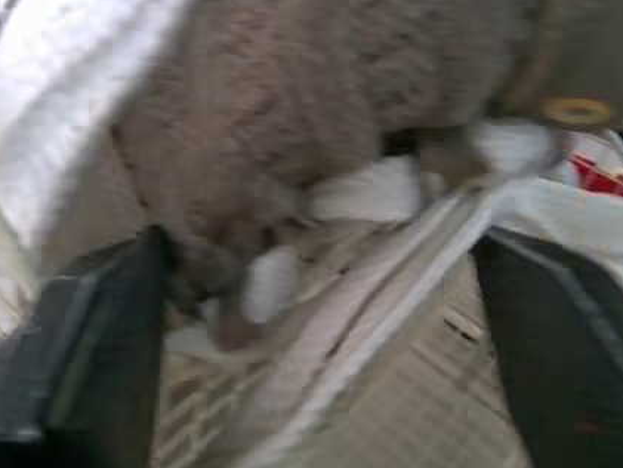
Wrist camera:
depth from camera for the spot at [539, 108]
[m] Answer in a sentence. I'd estimate 0.087 m.
I need to know which of the spot at [349, 117] and the spot at [231, 282] is farther from the camera. Answer in a sentence. The spot at [231, 282] is the more distant one.
What depth would a depth sensor at the camera report for the spot at [43, 150] (m)? Tell me briefly. Close to 0.103 m.
Find the distance between the spot at [43, 150] and the spot at [296, 276]. [m] Tell me briefly. Roughly 0.052 m.
How far back from the lens is the spot at [307, 372] (m)? Tell me briefly. Maybe 0.087 m.
